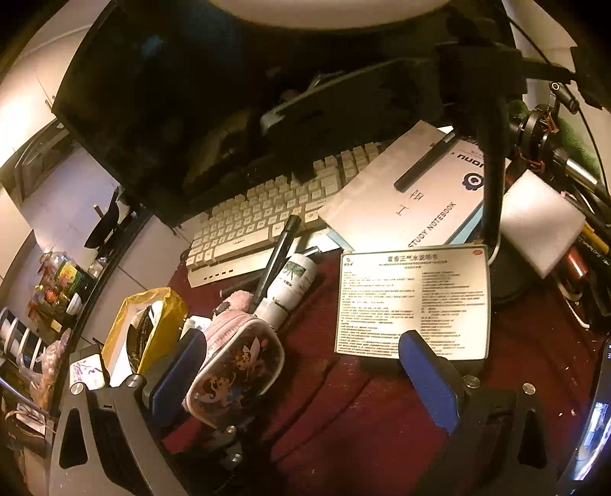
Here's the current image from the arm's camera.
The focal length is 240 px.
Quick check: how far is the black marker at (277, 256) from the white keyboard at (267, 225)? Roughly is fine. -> Roughly 7 cm
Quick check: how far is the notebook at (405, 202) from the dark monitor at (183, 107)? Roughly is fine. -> Roughly 32 cm
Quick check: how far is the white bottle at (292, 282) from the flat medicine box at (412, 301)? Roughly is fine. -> Roughly 12 cm
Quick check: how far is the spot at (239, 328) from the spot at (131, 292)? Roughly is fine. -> Roughly 105 cm
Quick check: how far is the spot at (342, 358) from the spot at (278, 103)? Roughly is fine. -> Roughly 30 cm
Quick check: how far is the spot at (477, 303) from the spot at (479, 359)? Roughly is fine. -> Roughly 3 cm
